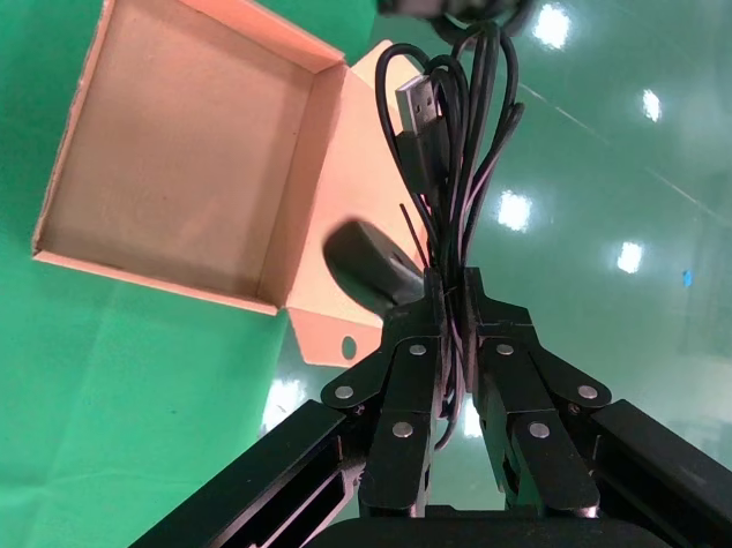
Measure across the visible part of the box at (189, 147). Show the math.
Actual size ≈ 30.5 cm
Edge pixels: (72, 103), (408, 231)
Size in the image = √((408 - 72)² + (231 - 103)²) = 360 px
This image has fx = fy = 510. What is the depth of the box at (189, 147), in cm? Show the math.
Depth = focal length × actual size / size in the image = 510 × 30.5 / 360 = 43.2 cm
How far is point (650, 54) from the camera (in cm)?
83.1
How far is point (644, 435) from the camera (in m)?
0.091
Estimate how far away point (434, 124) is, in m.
0.144
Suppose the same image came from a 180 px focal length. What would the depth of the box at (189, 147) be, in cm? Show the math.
Depth = focal length × actual size / size in the image = 180 × 30.5 / 360 = 15.2 cm
